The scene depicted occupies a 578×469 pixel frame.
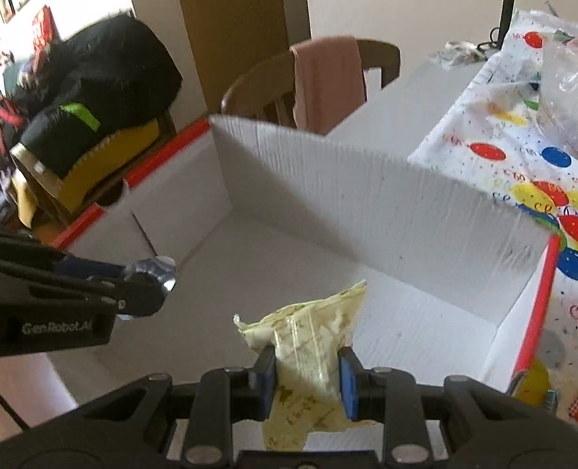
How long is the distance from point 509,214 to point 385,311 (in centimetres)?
11.3

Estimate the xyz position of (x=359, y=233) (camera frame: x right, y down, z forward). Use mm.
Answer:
(51, -1, 249)

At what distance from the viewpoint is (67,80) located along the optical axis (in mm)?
1207

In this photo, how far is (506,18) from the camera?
524 millimetres

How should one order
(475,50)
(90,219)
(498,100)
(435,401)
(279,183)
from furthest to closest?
(475,50)
(498,100)
(279,183)
(90,219)
(435,401)

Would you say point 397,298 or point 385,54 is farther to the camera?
point 385,54

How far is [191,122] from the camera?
6.270ft

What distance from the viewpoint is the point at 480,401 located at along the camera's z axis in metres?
0.070

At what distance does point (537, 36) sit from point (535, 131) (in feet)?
1.042

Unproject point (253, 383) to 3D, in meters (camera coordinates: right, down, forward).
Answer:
(-0.010, 0.042, 0.093)

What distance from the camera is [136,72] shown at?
51.83 inches

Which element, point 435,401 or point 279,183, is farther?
point 279,183

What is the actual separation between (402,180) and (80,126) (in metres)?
1.409

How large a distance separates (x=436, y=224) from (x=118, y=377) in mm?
247

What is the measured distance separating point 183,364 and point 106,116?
4.575 feet

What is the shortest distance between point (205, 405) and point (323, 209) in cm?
20.0

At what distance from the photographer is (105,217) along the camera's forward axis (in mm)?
215

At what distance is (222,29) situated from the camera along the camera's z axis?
1.796 metres

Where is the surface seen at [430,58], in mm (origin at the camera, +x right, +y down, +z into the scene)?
(262, -346, 574)

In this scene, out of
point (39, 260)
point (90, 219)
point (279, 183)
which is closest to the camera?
point (39, 260)

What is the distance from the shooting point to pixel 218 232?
316 mm

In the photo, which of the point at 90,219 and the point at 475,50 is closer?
the point at 90,219

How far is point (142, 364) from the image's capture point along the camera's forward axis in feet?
0.765
